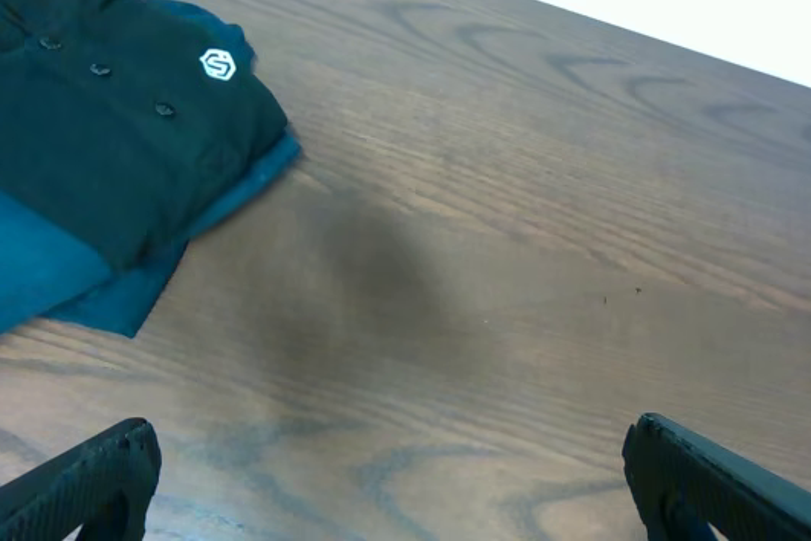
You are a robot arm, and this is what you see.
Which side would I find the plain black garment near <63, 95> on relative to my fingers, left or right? Left, that's it.
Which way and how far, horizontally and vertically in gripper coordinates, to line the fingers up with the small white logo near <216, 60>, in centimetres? You'd move 11.9 cm left and 5.1 cm up.
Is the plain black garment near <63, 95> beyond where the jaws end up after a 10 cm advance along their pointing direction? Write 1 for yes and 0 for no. 1
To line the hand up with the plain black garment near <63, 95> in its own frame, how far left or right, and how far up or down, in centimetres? It's 19.7 cm left and 3.5 cm up.
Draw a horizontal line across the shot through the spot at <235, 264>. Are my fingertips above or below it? The fingertips appear below the spot at <235, 264> in the shot.
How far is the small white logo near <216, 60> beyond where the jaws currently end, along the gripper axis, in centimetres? 28.4 cm ahead.
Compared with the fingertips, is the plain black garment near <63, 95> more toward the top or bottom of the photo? The plain black garment near <63, 95> is closer to the top edge than the fingertips.
